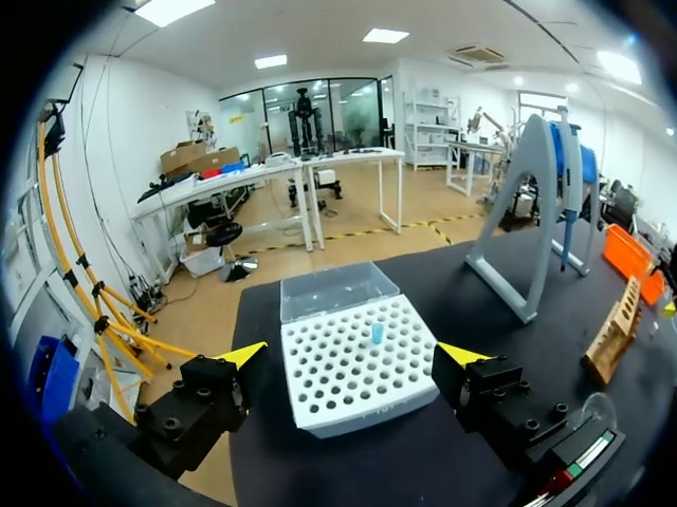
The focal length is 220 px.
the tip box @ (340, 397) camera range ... 14 cm.
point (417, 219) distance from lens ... 226 cm.
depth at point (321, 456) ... 15 cm.
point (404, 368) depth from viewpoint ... 16 cm.
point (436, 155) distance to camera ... 408 cm.
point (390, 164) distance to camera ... 466 cm.
